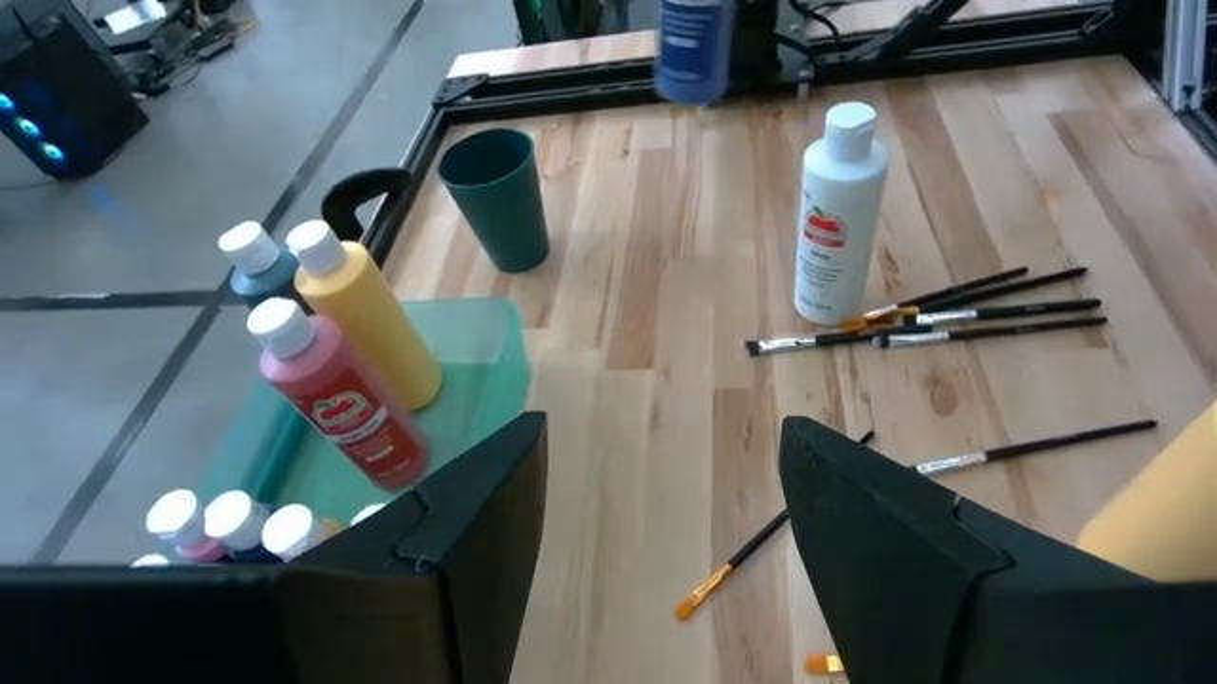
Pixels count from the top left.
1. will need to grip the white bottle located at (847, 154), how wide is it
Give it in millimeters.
47 millimeters.
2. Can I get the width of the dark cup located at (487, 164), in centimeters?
6.7 centimeters.
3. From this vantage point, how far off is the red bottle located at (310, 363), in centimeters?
33.2 centimeters.
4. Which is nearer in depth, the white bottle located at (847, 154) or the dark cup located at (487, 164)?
The white bottle.
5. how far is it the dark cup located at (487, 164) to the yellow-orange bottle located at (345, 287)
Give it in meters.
0.210 meters.
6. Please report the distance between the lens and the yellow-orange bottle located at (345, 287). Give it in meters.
0.377 meters.
